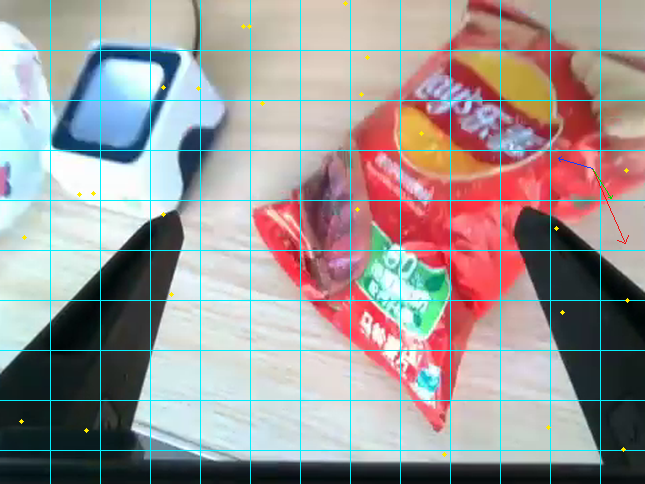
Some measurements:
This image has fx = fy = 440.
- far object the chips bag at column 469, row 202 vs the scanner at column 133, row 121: The scanner.
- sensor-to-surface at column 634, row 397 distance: 79 mm.
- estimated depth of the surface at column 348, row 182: 255 mm.
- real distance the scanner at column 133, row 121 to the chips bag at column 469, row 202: 232 mm.
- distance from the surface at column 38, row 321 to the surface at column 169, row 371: 126 mm.
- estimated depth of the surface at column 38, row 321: 342 mm.
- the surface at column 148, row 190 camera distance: 304 mm.
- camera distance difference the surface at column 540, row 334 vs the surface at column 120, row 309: 173 mm.
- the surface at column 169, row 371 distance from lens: 304 mm.
